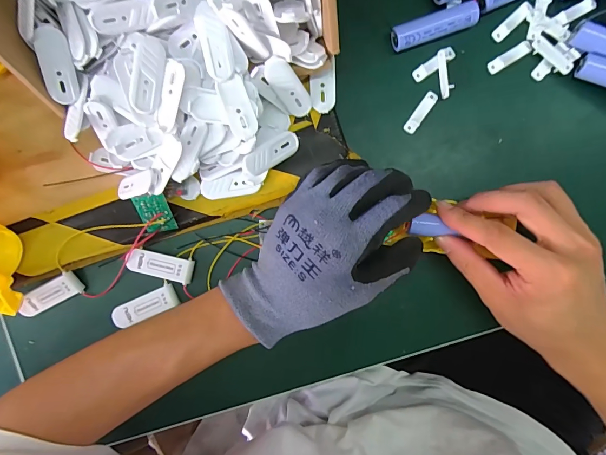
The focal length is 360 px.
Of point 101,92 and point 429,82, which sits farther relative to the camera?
point 429,82

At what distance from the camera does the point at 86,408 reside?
10.11 inches

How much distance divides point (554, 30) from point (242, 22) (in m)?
0.249

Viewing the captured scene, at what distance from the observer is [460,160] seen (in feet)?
1.000

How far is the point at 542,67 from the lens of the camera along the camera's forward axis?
29.6 centimetres

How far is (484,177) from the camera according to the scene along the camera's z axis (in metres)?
0.306

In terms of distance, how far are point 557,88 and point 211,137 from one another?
0.284 meters

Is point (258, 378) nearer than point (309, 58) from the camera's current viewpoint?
No

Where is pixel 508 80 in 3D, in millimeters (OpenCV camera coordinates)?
(168, -119, 298)

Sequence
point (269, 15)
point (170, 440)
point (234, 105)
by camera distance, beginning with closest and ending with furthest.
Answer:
point (269, 15), point (234, 105), point (170, 440)

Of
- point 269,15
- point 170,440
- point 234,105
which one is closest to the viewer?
point 269,15

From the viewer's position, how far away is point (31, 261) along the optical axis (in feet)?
0.975

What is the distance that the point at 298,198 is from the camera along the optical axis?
0.256 m

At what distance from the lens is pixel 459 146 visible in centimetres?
30.3

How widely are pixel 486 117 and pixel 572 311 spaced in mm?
159

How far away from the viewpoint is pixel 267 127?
284 millimetres

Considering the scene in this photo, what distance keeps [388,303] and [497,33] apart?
23.8cm

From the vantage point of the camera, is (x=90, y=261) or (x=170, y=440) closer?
(x=90, y=261)

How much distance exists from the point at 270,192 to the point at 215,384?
7.48 inches

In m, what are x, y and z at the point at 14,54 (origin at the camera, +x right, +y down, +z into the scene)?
(-0.180, -0.108, 0.219)

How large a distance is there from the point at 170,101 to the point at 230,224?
106mm

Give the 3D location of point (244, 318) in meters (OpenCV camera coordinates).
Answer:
(-0.042, 0.065, 0.254)

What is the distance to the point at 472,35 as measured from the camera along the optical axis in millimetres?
296
